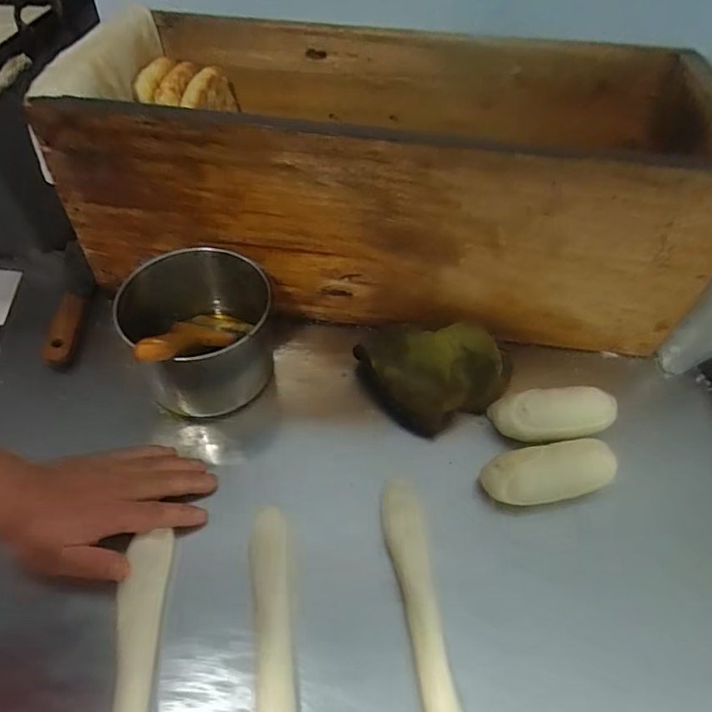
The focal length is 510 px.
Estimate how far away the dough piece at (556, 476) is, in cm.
46.4
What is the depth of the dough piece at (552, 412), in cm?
50.1
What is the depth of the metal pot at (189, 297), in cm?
51.4
